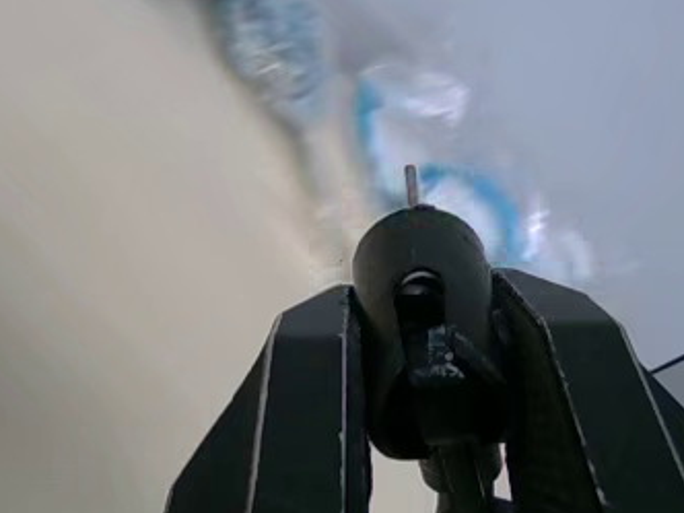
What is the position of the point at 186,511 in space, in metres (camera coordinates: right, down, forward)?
(-0.012, 0.021, 0.065)

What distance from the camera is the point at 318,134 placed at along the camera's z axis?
0.46 meters

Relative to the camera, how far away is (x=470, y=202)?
19.01 inches

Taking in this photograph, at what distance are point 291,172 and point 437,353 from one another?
0.36 metres

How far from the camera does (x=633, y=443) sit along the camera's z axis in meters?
0.07

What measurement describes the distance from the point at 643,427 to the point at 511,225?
0.43 meters

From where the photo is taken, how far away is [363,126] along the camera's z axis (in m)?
0.53

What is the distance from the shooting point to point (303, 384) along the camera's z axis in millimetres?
75

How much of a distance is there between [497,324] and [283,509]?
0.122 ft

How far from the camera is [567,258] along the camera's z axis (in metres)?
0.54

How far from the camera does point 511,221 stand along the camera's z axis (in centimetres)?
49.2

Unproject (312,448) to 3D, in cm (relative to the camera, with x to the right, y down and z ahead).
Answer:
(-0.2, 1.6, 6.7)

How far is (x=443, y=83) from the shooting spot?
22.41 inches

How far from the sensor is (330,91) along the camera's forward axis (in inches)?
19.81

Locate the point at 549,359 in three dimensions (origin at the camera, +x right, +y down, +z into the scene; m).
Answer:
(0.019, 0.010, 0.075)
